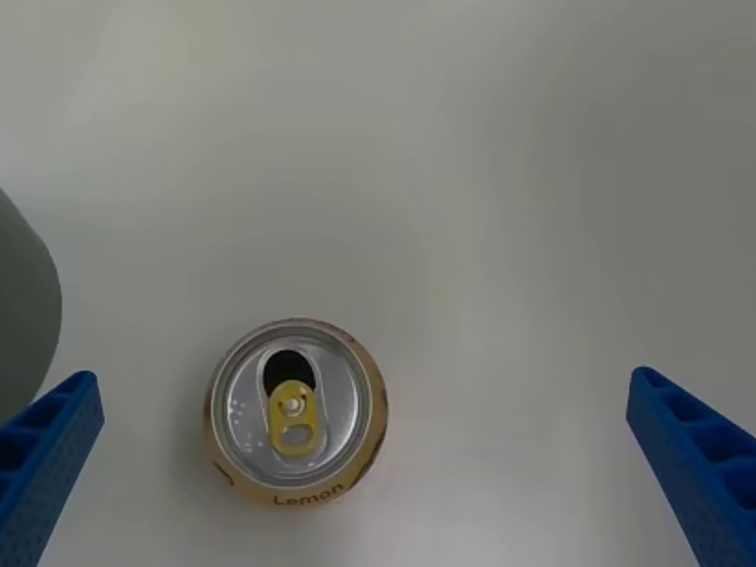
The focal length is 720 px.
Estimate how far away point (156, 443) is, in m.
0.35
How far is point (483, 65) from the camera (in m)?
0.45
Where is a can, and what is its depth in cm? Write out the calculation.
Pixel: (285, 411)
Opposite edges: (296, 320), (296, 507)
Span in pixels = 507 - 320 = 187 px
Actual span: about 6.3 cm
Depth = focal length * actual span / span in pixels = 720 * 6.3 / 187 = 24.3 cm
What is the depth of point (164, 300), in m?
0.39
